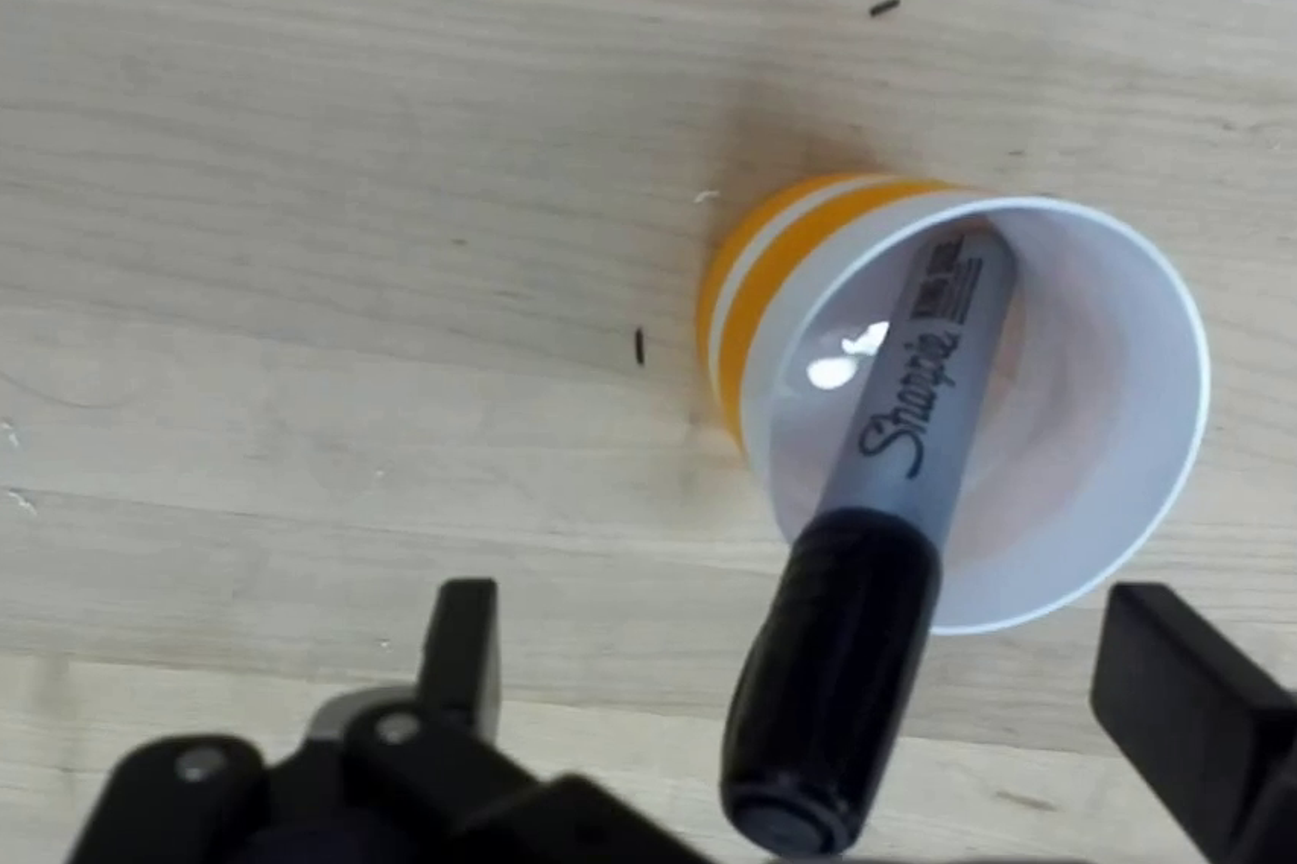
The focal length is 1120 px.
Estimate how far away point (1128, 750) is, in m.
0.152
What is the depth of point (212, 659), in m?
0.270
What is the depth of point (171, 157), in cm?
22.9
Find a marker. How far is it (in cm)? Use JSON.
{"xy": [855, 595], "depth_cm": 15.8}
